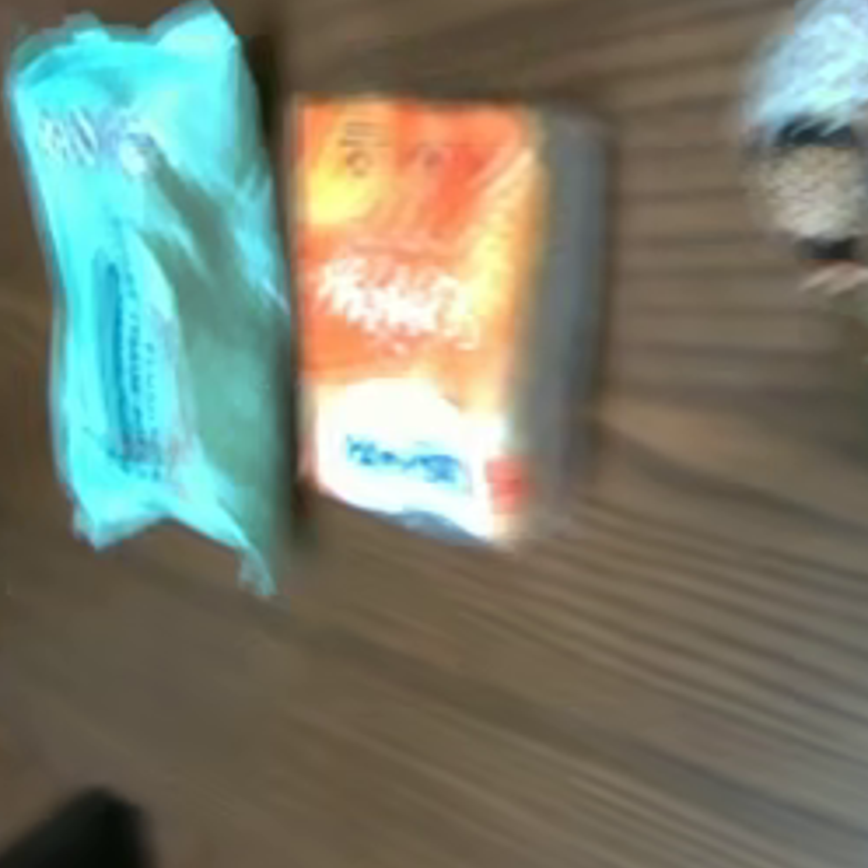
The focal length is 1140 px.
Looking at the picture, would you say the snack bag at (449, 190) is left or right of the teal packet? right
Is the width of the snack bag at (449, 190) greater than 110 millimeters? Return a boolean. false
